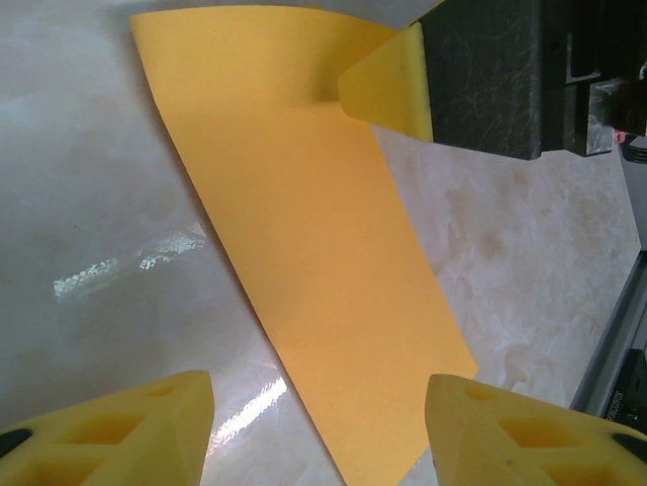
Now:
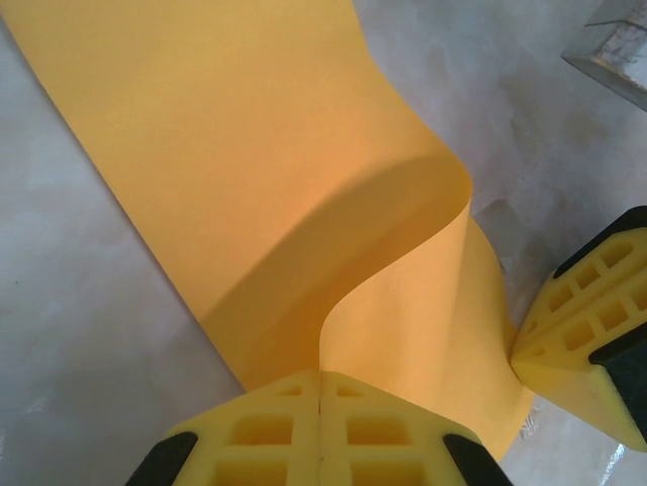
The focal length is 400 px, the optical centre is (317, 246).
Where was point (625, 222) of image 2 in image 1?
moved
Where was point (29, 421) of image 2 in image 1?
[47, 343]
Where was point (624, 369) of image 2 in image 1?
moved
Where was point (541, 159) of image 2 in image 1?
[463, 256]
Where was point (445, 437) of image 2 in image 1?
on the gripper
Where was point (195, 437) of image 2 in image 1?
on the gripper
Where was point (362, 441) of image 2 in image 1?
on the gripper
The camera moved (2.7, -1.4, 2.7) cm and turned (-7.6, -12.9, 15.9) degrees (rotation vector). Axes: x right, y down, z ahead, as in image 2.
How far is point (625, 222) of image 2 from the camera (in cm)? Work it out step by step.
In image 1: it moved, so can't triangulate
Depth by eye ≈ 12.7 cm
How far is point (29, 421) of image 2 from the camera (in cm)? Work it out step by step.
In image 1: (47, 343)
Lens distortion: small
Corrected for the turn = (47, 343) rotated by (7.6, 12.9, -15.9) degrees = (191, 331)
Shift in x = 191 − 29 = 162 px
Pixels from centre = 191 − 317 = -126 px
Depth = (focal length × move right − pixels from centre × move ahead) / shift = (400 × 2.7 − (-126) × 2.7) / 162 = (1080 − (-340.2)) / 162 = 1420.2 / 162 = 8.8 cm
